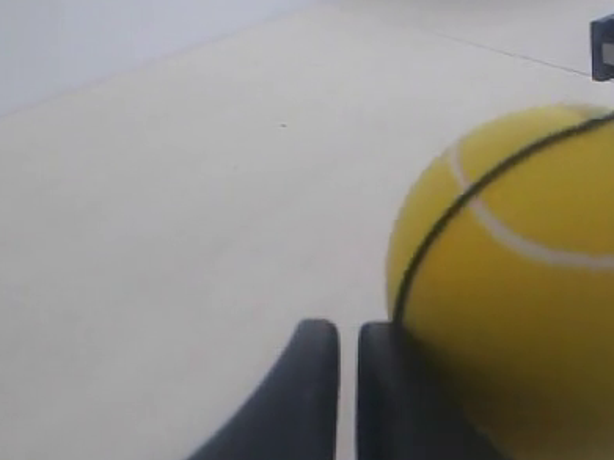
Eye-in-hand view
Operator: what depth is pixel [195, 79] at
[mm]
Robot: 684
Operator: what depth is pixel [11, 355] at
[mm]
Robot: 394
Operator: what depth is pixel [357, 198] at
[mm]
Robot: 521
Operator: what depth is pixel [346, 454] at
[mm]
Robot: 116
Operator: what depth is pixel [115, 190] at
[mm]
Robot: 523
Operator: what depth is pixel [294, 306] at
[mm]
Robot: 425
